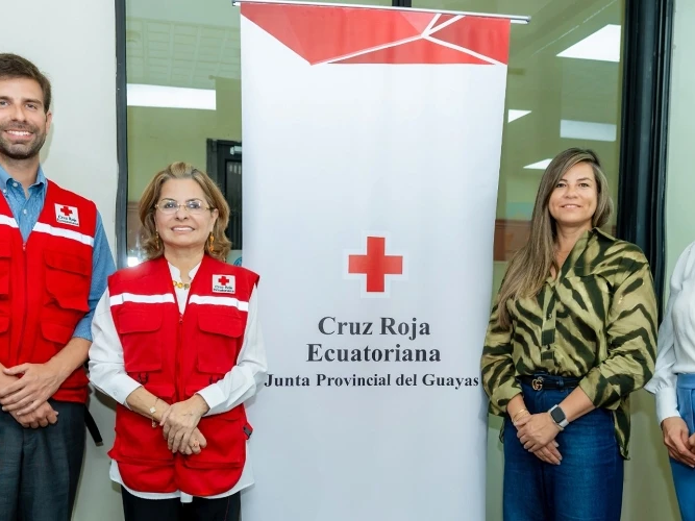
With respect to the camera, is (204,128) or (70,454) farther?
(204,128)

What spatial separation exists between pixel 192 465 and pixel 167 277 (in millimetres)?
437

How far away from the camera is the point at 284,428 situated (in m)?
1.70

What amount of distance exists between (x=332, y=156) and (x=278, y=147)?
0.16 metres

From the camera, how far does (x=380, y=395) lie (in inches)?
67.8

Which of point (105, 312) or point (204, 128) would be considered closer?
point (105, 312)

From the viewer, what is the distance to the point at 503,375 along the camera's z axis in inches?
60.2

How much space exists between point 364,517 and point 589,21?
1.92 metres

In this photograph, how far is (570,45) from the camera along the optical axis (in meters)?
2.19

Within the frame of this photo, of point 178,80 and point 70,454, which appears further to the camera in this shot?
point 178,80

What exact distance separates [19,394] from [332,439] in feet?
2.66

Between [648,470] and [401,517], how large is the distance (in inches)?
38.8

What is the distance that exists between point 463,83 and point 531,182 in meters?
0.58

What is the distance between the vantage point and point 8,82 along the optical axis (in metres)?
1.44

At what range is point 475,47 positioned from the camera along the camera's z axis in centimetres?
173

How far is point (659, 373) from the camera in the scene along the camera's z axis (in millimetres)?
1457

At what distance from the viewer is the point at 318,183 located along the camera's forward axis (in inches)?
67.1

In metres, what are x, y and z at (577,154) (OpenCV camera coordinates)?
(0.58, -0.26, 1.46)

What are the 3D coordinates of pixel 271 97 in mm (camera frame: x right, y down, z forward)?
(-213, -458, 1674)

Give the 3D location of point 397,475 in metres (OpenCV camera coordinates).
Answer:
(0.15, 0.63, 1.73)

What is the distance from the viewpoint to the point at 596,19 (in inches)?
86.8
